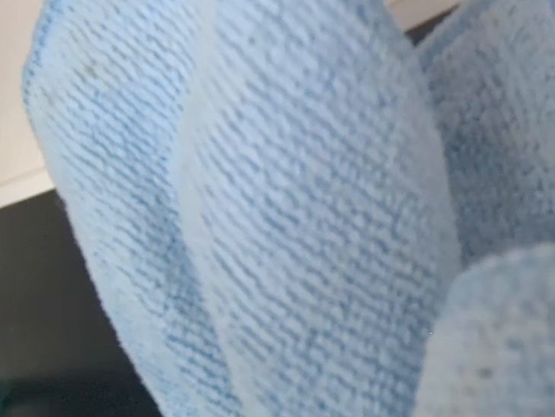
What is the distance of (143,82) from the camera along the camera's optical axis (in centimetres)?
11.3

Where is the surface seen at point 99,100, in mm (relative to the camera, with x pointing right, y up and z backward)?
(-33, 19, -118)

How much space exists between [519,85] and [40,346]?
145mm

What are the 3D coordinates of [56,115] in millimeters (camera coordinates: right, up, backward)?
(-43, 17, -123)

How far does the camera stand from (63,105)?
122 millimetres

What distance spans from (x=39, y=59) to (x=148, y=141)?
3.2 cm

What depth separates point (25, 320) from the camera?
0.169m

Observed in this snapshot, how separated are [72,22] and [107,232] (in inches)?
1.59

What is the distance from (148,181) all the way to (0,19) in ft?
0.347

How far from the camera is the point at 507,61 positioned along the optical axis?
0.290 ft

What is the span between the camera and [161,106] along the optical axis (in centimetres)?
11.1

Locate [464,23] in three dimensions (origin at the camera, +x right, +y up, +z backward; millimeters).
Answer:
(35, 32, -94)

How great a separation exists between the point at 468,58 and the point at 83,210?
0.270 feet

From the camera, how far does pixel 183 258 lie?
0.350 feet

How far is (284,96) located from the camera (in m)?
0.086

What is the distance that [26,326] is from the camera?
168 mm

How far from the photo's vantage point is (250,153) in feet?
0.292
